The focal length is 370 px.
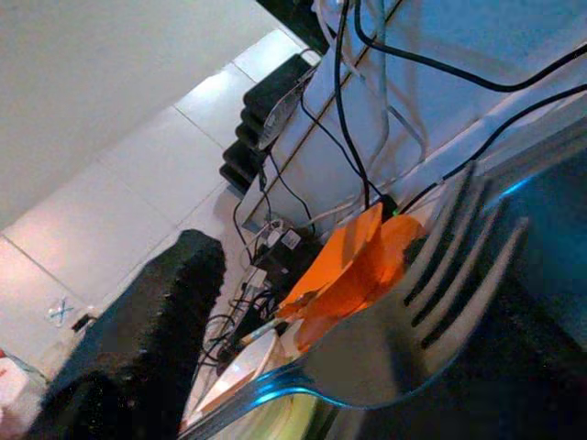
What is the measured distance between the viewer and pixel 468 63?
1.273 ft

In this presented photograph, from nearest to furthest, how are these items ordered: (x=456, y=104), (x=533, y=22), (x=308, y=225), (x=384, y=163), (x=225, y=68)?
(x=533, y=22)
(x=456, y=104)
(x=384, y=163)
(x=308, y=225)
(x=225, y=68)

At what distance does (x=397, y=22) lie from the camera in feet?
1.307

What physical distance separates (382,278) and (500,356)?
38.3 cm

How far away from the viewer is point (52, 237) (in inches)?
34.80

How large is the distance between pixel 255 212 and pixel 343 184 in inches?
14.37

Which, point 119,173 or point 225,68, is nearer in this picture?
point 119,173

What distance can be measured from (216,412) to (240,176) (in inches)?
33.30

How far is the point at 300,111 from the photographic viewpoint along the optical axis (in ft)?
1.867

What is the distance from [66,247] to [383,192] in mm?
761

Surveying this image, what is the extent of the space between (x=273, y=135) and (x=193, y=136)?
0.542m

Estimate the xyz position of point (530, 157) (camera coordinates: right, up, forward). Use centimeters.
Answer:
(23.2, 5.7, 35.5)

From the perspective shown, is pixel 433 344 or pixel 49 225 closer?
pixel 433 344

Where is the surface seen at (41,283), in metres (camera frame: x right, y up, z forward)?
(-0.581, -0.157, 0.848)

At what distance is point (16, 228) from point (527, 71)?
3.398 feet

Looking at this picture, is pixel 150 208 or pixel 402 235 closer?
pixel 402 235

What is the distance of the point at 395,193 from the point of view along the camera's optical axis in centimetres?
59.1

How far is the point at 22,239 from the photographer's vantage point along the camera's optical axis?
86.4cm

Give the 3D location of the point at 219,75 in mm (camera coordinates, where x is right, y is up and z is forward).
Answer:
(-235, 454, 1185)

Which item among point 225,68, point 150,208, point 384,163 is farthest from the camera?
point 225,68

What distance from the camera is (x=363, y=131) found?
53.5 centimetres

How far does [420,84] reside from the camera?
438mm

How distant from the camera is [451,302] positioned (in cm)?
7.8
